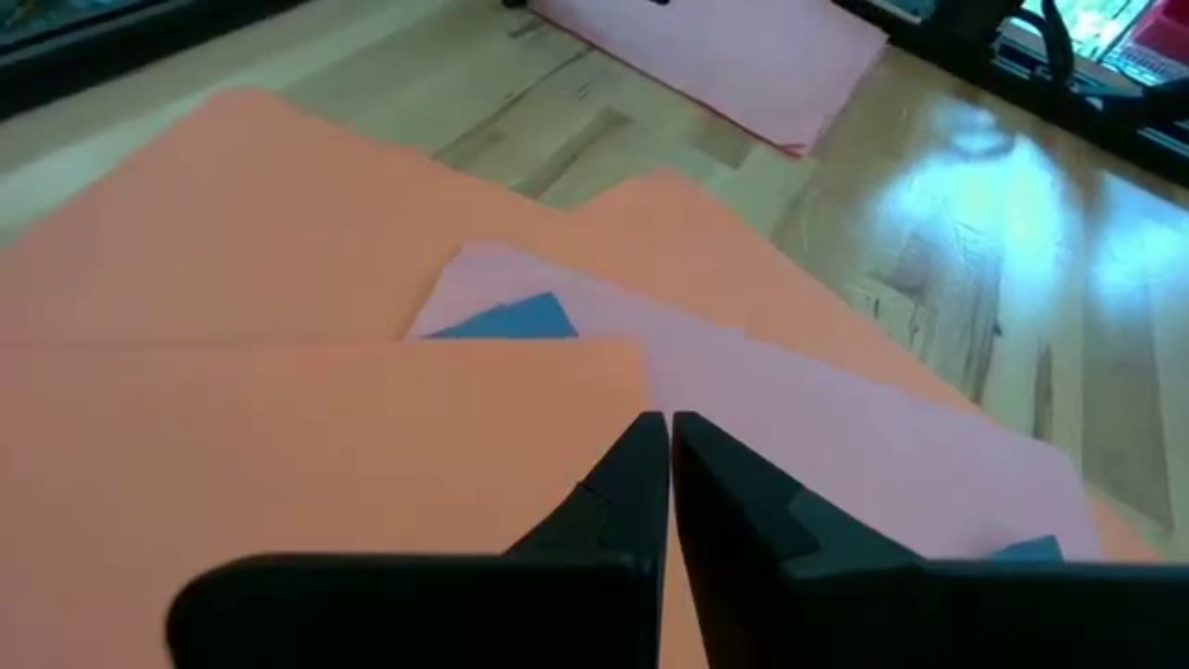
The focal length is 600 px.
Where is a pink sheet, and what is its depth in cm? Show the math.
Location: (874, 437)
Edges: (444, 270), (1101, 549)
Apparent size = sqrt((1101 - 444)**2 + (549 - 270)**2) = 714 px
Real size ~ 31.0 cm
Depth = focal length * real size / apparent size = 600 * 31.0 / 714 = 26.1 cm
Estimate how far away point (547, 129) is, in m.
0.343
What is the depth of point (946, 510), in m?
0.251
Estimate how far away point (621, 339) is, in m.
0.263
